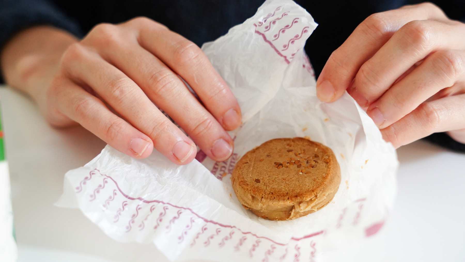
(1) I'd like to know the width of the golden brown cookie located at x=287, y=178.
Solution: 0.05 meters.
